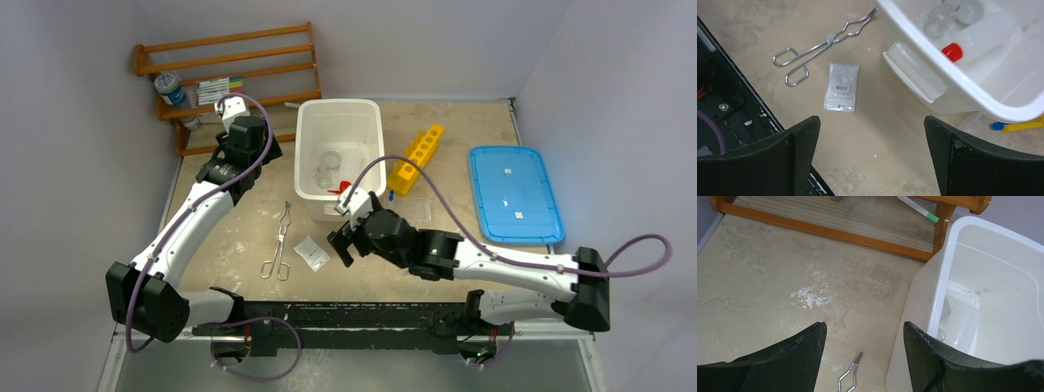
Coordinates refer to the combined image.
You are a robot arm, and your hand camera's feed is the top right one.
estimated depth of the dish packet at x=841, y=86 (centimetres) ... 34.2
estimated depth of the bench at x=881, y=135 (centimetres) ... 33.1
estimated depth of the red-capped squeeze bottle at x=975, y=41 (centimetres) ... 31.9
the dish packet at x=841, y=86 breadth (centimetres) ... 5.7
